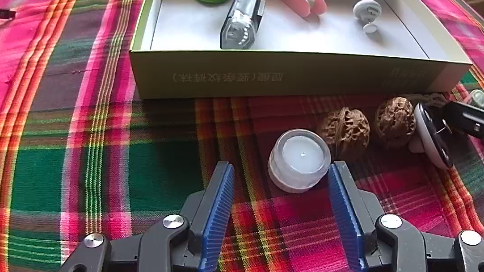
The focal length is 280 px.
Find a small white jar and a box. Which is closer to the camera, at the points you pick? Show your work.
Small white jar: at (300, 160), depth ≈ 12.1 cm
Box: at (300, 72), depth ≈ 15.0 cm
Compare the depths: 12.1 < 15.0
Closer: small white jar
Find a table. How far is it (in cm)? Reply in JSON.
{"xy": [58, 152], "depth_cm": 10.9}
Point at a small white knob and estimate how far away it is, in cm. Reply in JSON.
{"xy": [367, 14], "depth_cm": 22.8}
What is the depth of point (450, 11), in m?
0.35
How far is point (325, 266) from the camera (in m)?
0.11
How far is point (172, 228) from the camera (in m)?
0.07
